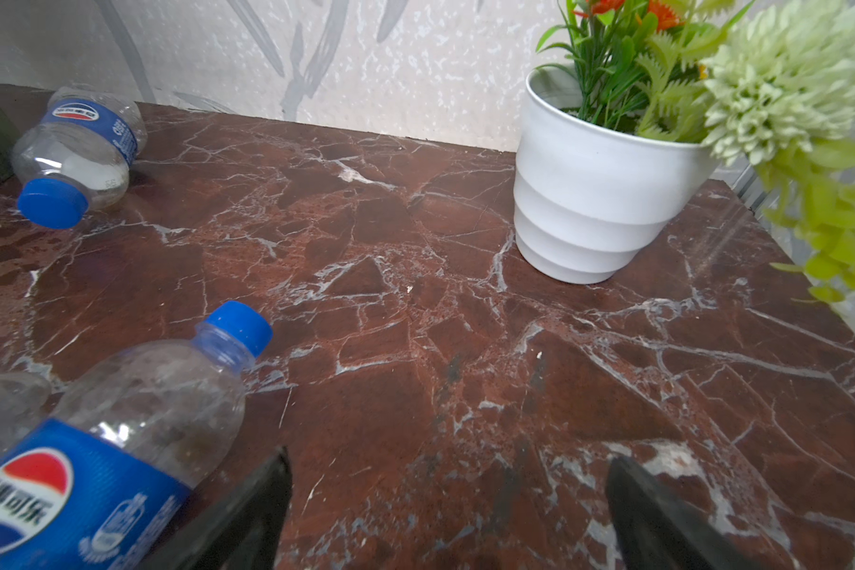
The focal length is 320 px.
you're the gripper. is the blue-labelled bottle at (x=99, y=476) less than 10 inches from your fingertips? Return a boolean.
true
